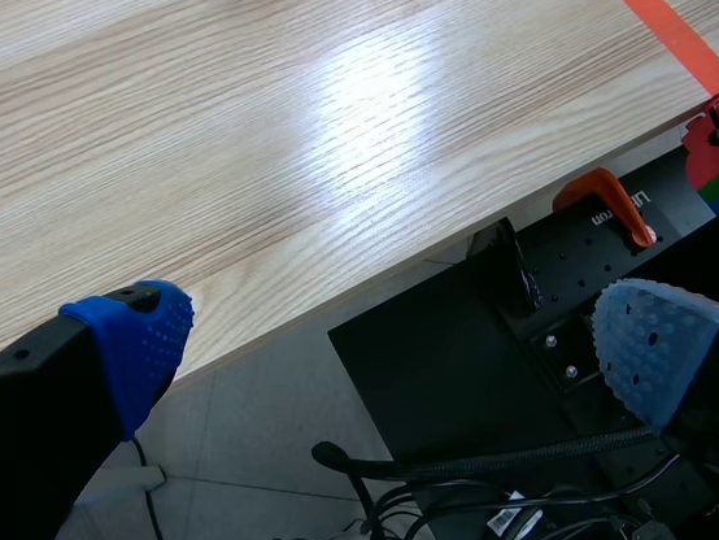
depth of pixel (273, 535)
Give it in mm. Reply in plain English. The range from the camera to pixel (273, 535) is 832 millimetres.
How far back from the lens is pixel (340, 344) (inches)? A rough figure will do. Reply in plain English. From the lens, pixel (340, 344) is about 18 inches away.
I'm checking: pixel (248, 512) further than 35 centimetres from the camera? Yes
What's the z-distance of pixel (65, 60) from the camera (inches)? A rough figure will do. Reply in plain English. The depth of pixel (65, 60) is 11 inches.
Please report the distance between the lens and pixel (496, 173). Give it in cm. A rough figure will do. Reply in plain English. The range from the camera to pixel (496, 173) is 26 centimetres.
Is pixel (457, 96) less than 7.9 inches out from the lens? No
